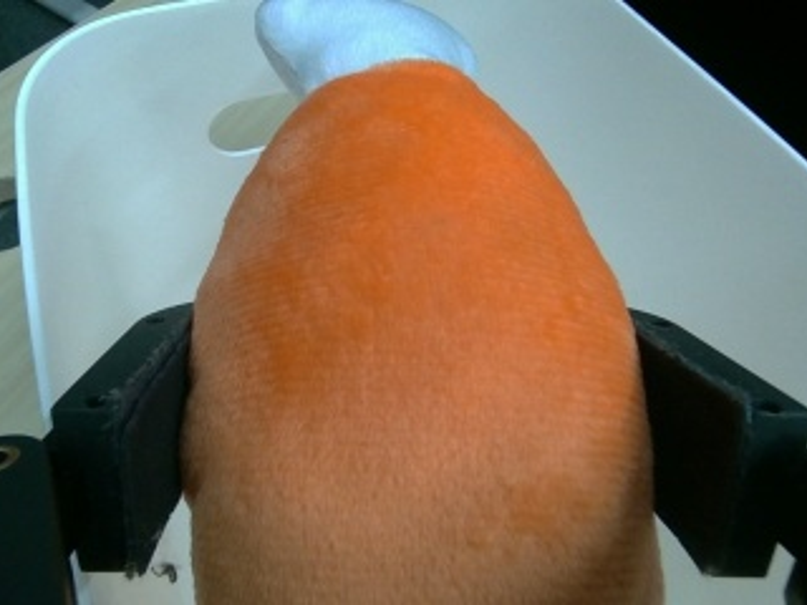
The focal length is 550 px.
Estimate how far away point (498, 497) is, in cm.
6.2
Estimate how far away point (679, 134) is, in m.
0.175
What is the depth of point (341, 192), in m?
0.075
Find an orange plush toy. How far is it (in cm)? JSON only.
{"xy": [417, 366], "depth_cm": 6.6}
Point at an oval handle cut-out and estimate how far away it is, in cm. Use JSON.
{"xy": [253, 122], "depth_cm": 33.1}
